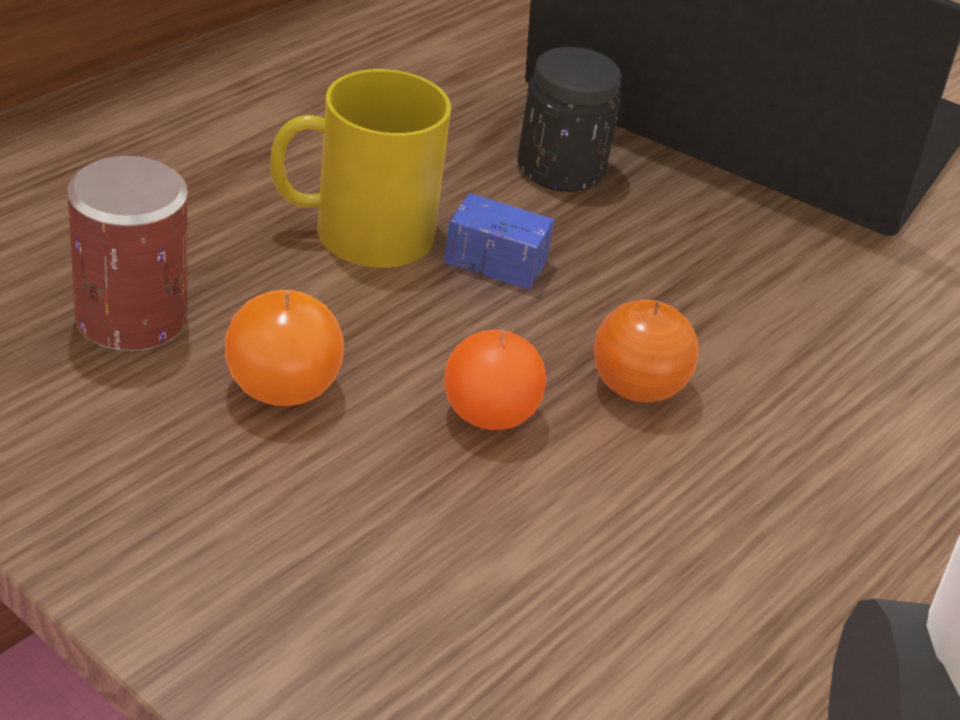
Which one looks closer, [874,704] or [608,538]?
[874,704]

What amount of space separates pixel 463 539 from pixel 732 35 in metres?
0.485

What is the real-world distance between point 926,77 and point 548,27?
31.9cm

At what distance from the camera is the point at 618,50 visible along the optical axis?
1.266 m

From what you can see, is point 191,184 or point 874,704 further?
point 191,184

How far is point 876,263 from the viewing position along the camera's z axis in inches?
47.77

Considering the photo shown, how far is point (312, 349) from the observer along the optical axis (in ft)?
3.175

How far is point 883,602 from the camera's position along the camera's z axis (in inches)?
25.03

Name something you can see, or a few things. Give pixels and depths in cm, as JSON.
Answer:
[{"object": "box", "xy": [498, 241], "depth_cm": 111.7}, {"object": "laptop", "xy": [783, 90], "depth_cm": 120.4}]

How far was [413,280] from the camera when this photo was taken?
112.6cm

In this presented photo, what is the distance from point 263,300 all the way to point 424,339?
5.46 inches

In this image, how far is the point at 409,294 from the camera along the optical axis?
3.651 feet

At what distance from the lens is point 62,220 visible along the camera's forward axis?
1130mm

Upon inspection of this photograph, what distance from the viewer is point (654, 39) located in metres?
1.239

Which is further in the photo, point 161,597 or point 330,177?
point 330,177

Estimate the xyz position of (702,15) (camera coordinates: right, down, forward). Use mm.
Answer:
(171, -265, 1199)

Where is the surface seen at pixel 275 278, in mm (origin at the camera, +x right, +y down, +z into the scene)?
(-145, -58, 1108)

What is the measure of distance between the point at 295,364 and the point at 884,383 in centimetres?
42.2
